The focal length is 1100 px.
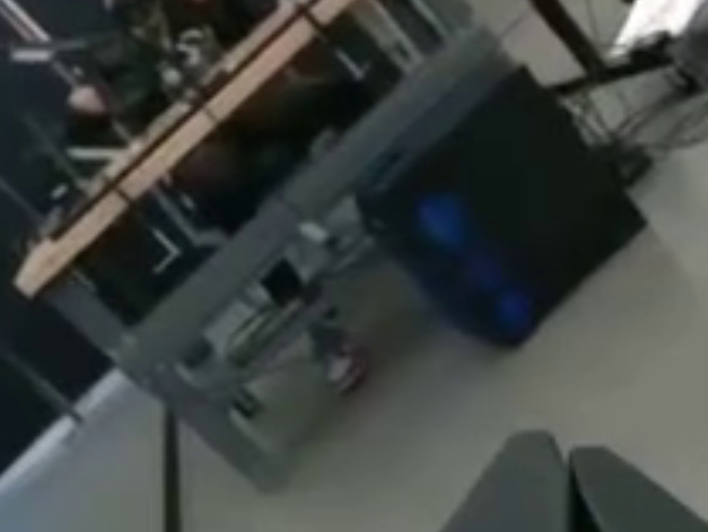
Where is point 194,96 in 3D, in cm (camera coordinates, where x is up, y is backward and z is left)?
(40.3, -269.5, 37.0)

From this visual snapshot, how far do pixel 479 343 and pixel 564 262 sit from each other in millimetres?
316

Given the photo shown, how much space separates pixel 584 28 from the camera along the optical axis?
10.949 feet

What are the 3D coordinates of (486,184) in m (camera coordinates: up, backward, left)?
(0.173, -2.349, -0.289)

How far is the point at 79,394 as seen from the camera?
15.602 ft

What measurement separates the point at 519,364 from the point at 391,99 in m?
0.662

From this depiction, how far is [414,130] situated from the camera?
96.34 inches

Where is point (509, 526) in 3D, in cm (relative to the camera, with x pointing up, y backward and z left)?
(-2.0, -8.2, -1.2)

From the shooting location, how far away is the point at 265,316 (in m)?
2.918

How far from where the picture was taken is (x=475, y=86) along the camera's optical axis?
2.396 m

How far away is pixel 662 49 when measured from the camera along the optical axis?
283.4 centimetres

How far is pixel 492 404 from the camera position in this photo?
7.649 feet

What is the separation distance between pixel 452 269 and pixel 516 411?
13.41 inches

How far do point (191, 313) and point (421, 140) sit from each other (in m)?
0.706

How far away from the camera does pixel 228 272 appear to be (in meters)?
2.629

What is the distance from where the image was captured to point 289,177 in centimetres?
267.2

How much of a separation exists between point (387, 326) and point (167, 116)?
0.855 meters

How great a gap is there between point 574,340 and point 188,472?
5.073 ft
